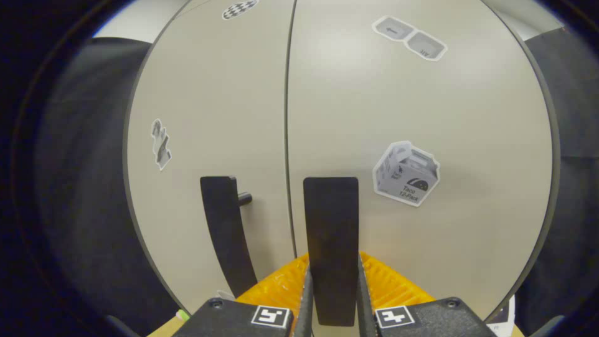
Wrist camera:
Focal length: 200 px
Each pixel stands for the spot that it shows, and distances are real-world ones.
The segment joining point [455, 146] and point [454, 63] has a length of 8.3 centimetres.
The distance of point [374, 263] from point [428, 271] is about 6.4 centimetres.
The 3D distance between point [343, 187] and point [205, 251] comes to 16.8 centimetres.
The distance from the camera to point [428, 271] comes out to 12.1 centimetres.
